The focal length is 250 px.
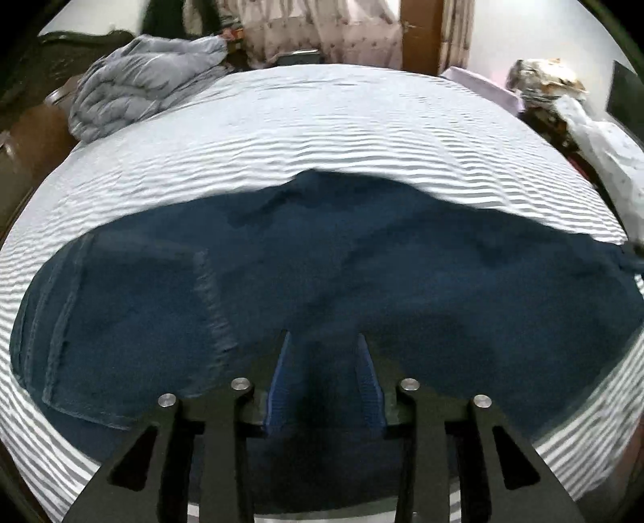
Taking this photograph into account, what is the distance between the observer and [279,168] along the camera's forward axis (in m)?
0.264

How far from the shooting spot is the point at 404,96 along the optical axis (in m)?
0.505

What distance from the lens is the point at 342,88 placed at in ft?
1.743

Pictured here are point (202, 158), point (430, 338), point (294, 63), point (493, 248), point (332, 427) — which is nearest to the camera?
point (332, 427)

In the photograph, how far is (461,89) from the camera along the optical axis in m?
0.758

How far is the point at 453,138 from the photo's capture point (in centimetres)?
34.5

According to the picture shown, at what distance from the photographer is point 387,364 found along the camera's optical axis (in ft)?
0.285

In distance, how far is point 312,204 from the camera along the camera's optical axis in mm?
203

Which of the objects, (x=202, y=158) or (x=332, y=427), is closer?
(x=332, y=427)

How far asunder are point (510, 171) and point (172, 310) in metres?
0.476

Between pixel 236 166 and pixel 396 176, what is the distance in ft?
0.629

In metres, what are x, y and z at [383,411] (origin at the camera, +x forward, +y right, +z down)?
(0.064, 0.019, 0.044)

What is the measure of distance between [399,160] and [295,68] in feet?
3.046

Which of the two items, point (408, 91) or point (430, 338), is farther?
point (408, 91)

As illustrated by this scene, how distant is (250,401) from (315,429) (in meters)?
0.055

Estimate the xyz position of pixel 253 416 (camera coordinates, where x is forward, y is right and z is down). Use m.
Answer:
(0.062, -0.020, 0.044)

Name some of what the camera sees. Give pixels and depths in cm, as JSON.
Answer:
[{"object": "striped bed sheet", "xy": [322, 133], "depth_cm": 32.7}]

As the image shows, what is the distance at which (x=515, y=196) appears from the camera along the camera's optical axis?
0.247 m
